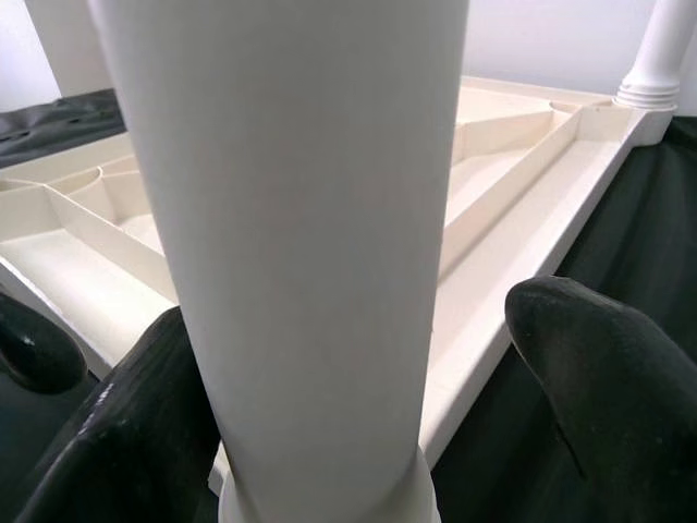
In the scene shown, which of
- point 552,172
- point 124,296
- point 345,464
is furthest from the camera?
point 552,172

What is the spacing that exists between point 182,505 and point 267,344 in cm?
2.8

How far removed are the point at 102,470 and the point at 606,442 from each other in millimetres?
69

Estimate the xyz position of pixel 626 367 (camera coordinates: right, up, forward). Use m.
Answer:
(0.040, -0.016, 0.063)

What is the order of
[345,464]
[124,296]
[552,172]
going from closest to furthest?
[345,464] < [124,296] < [552,172]

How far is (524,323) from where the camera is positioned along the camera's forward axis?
0.091 metres

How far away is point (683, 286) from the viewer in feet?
0.852

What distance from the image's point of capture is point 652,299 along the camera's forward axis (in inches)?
9.71

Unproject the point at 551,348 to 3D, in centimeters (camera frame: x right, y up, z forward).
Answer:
(3.7, -1.7, 8.0)

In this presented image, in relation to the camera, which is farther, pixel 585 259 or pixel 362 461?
pixel 585 259

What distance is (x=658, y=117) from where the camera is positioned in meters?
0.418

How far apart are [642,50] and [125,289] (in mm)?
485

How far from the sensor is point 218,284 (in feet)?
0.174

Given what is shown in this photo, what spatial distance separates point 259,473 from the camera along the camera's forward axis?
0.069 metres

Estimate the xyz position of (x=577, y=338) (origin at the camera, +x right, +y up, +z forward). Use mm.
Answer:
(38, -14, 73)

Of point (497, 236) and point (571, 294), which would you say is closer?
point (571, 294)

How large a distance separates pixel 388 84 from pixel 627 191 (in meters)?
0.390

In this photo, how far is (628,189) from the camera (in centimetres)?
36.6

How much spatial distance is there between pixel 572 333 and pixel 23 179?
352 millimetres

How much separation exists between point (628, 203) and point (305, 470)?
36.5 centimetres

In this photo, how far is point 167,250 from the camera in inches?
2.22

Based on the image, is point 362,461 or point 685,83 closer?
point 362,461

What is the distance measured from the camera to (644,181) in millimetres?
382
